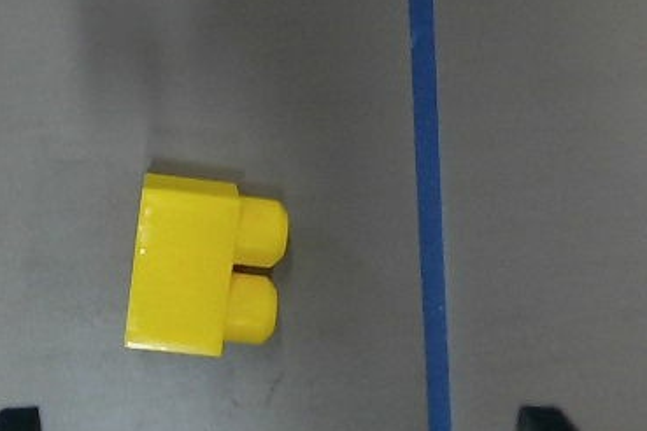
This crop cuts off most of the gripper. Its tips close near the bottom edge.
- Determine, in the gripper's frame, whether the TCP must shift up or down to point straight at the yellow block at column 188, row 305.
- Down
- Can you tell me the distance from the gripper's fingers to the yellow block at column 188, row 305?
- About 141mm
